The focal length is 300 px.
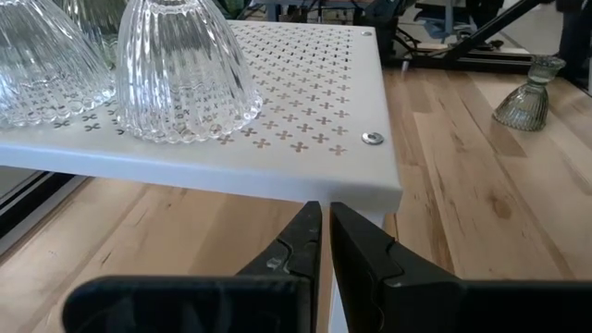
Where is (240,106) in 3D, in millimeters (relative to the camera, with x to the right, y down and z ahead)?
(-26, -29, 138)

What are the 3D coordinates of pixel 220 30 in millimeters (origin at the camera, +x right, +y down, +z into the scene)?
(-34, -62, 132)

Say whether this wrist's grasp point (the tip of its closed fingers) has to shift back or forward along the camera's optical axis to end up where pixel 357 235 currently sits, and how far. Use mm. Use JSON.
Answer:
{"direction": "back", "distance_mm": 32}

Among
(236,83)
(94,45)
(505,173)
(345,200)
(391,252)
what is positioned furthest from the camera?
(505,173)

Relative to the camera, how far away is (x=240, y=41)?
0.802 feet

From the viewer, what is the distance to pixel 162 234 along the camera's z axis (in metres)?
0.280

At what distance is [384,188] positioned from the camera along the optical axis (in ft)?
0.356

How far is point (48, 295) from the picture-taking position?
0.231 m

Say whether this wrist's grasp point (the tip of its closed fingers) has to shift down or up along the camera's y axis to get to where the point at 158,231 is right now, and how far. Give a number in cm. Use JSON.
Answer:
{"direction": "down", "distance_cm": 4.0}

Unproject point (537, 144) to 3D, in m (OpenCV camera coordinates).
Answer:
(0.326, -0.033, 0.403)

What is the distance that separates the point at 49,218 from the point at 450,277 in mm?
361

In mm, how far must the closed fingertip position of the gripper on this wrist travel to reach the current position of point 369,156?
32

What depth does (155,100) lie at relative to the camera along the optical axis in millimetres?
125

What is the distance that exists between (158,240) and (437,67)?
0.613 m

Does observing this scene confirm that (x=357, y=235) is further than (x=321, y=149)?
No

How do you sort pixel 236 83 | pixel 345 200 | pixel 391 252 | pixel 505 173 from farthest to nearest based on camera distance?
pixel 505 173, pixel 236 83, pixel 345 200, pixel 391 252

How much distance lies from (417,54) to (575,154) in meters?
0.344

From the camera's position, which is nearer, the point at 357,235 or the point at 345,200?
the point at 357,235

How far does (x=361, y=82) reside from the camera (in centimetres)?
17.8

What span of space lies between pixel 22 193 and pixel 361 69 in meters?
0.343

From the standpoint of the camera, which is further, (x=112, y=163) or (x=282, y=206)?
(x=282, y=206)

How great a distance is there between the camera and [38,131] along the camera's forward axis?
0.443 feet

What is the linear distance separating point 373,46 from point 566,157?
33.1 cm

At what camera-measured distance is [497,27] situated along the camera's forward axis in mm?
567

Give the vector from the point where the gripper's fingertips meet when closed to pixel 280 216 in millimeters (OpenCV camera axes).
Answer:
(-28, 28, 189)

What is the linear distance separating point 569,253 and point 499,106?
28.2cm

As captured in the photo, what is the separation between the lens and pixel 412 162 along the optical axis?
1.220ft
